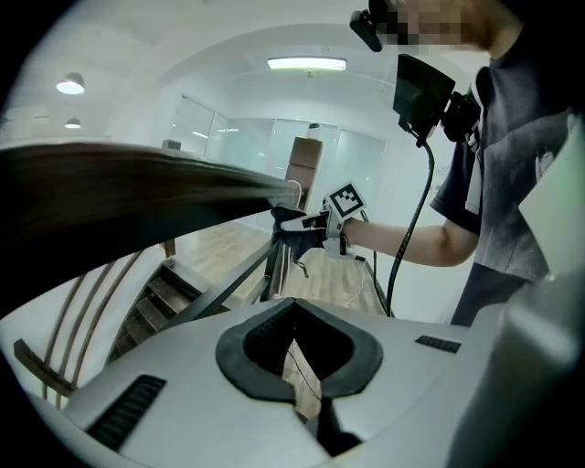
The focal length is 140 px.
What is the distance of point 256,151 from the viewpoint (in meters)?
2.531

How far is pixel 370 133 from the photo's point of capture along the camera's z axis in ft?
6.355

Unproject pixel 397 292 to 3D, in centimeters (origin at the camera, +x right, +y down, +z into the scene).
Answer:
(119.2, 68.8, 130.0)

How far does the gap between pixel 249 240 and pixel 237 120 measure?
267.9 cm

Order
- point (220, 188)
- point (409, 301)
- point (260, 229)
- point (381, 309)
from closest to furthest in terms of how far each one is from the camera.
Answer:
1. point (220, 188)
2. point (409, 301)
3. point (381, 309)
4. point (260, 229)

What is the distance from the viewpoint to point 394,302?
1.292m

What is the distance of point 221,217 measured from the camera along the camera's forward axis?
0.168m

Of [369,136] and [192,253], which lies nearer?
[192,253]

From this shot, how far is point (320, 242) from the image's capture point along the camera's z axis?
0.313 m

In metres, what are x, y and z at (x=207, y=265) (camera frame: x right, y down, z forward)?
(-0.975, 0.362, 1.383)

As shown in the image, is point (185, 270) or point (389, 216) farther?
point (389, 216)

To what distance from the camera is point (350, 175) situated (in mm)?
2242

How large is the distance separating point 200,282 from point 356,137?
3079 mm

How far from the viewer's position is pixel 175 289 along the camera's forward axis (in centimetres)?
108.5

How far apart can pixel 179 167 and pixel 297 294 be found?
4.780ft

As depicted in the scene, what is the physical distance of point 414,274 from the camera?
43.89 inches

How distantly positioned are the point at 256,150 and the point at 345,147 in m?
1.729

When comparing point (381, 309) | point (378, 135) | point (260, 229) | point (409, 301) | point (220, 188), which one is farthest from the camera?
point (260, 229)

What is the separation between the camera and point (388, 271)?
1660mm

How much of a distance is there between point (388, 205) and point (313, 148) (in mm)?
2090

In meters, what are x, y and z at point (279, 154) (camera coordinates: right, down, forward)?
(-0.280, -1.539, 2.443)

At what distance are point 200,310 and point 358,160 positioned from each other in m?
2.736

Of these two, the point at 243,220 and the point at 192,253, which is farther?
the point at 243,220
